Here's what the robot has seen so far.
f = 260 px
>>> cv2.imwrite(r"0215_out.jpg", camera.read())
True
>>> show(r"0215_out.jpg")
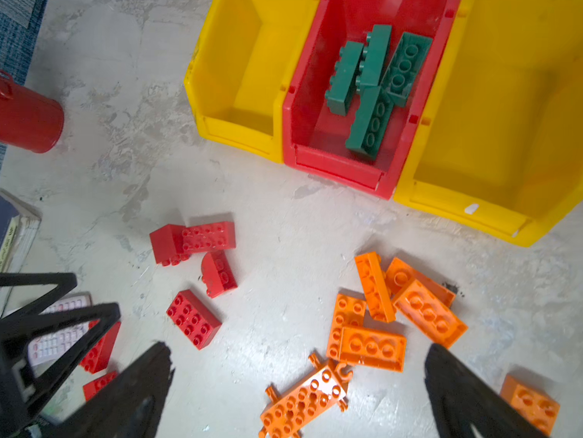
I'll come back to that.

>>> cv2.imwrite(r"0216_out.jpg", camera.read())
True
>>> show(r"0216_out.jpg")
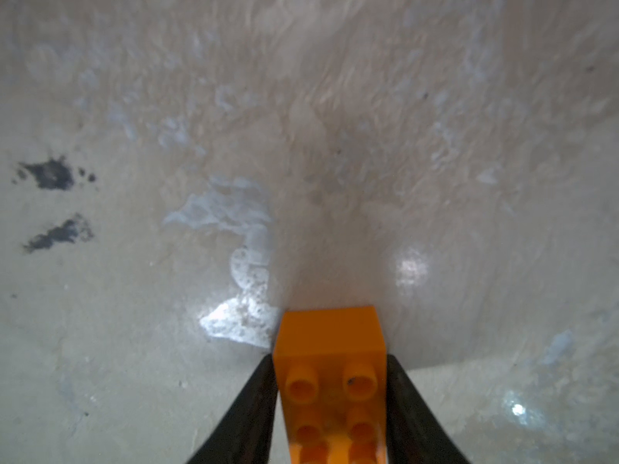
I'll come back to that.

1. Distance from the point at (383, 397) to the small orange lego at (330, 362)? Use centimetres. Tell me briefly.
Around 2 centimeters, point to point.
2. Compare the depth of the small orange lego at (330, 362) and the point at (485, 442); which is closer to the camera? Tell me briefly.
Should be the small orange lego at (330, 362).
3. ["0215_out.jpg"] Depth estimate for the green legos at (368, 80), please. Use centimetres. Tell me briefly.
About 27 centimeters.
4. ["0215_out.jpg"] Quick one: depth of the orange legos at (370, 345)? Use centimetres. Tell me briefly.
26 centimeters or so.
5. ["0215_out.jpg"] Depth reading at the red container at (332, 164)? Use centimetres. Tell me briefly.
Estimated at 26 centimeters.
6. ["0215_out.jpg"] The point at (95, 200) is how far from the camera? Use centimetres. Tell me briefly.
It's 41 centimeters away.
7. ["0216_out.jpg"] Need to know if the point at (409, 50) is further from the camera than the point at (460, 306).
no
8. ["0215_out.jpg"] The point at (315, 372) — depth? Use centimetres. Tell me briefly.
The depth is 28 centimeters.
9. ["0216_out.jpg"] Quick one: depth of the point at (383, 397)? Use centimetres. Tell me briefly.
Around 8 centimeters.
